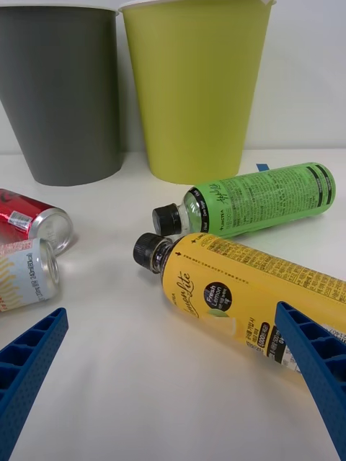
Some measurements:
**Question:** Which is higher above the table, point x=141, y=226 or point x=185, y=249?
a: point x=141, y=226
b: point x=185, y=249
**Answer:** b

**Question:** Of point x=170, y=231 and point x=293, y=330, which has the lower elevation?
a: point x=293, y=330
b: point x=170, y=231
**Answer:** b

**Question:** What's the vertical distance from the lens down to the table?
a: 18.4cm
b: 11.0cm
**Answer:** a

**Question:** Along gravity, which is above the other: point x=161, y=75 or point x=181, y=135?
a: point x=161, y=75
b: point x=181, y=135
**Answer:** a

